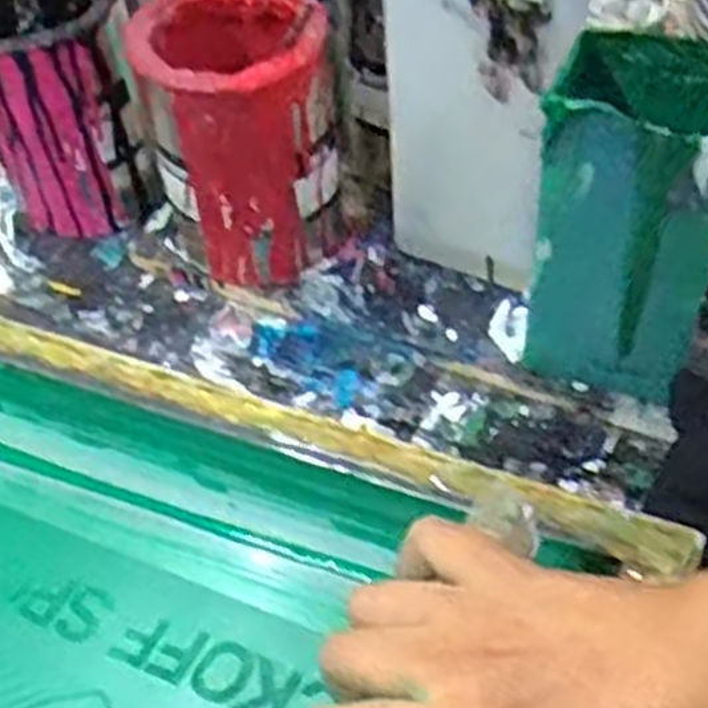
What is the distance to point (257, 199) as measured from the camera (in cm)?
63.2

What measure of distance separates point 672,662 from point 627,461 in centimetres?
28.6

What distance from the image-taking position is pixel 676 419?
0.57 meters

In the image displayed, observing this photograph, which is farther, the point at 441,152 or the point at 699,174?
the point at 441,152

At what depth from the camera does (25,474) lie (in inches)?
23.00

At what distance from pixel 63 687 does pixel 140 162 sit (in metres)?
0.37

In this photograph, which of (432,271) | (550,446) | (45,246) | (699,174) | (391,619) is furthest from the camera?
(45,246)

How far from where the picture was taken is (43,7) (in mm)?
700

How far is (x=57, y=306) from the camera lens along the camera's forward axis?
70.2cm

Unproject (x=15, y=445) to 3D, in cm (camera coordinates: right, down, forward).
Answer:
(-19.5, 5.5, 60.4)

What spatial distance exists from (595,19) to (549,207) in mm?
219

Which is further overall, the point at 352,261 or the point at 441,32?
the point at 352,261

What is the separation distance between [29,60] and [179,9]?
3.67 inches

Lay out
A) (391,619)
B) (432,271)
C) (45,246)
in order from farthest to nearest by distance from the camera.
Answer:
(45,246) → (432,271) → (391,619)

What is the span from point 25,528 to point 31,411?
3.47 inches

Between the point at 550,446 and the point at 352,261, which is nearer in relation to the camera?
the point at 550,446

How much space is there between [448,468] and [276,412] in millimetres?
100

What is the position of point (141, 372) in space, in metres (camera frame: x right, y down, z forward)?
(-0.116, 0.012, 0.575)

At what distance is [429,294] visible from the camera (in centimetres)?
66.0

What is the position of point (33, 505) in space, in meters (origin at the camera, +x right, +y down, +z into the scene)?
(-0.175, 0.084, 0.568)

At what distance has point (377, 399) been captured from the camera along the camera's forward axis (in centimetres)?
62.7

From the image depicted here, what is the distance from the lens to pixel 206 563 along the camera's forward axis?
52.3cm

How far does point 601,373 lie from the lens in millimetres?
582
